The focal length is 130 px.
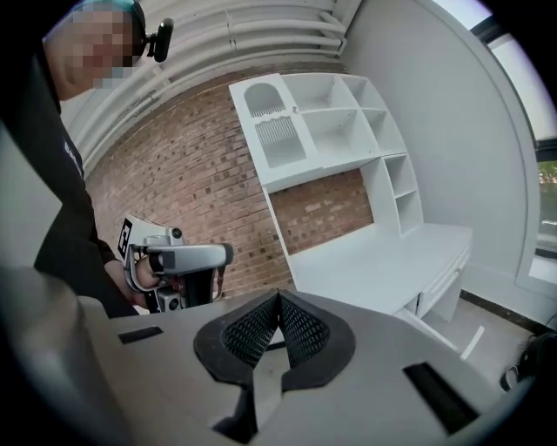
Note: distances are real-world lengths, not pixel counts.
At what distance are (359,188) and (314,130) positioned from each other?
0.551 metres

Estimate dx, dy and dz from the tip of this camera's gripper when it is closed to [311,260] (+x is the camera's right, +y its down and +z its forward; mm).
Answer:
(222, 190, 743)

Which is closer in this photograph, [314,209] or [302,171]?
[302,171]

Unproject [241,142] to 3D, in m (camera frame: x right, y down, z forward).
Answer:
(-0.268, -0.582, 0.837)

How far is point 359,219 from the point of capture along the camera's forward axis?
94.5 centimetres

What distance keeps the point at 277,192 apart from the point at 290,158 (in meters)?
0.316

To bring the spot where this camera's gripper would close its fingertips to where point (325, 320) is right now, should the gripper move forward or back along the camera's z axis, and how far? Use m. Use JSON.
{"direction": "back", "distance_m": 0.046}

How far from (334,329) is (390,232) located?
38.03 inches

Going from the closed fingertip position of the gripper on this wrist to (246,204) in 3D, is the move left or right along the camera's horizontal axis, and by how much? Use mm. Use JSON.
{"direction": "left", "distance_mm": 212}

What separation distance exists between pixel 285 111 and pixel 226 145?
502mm

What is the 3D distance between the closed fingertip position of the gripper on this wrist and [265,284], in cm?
91.7

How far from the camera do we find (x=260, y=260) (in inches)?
35.84

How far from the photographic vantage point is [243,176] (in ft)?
2.811

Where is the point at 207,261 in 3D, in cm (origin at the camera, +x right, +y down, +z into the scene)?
(-7.9, 4.2, 13.3)

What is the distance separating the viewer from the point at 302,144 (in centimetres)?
55.3

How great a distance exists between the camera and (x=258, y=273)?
36.09 inches

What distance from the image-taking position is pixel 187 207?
0.840m

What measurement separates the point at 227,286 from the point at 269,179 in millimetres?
825

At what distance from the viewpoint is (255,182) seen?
0.866 m

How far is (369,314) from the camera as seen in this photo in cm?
6.2

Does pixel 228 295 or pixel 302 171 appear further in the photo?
pixel 228 295

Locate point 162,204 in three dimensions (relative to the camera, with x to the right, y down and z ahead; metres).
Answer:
(-0.903, -0.150, 0.818)

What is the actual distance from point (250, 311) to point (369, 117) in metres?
1.184

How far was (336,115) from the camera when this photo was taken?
62.9 centimetres

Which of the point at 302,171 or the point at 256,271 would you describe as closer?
the point at 302,171
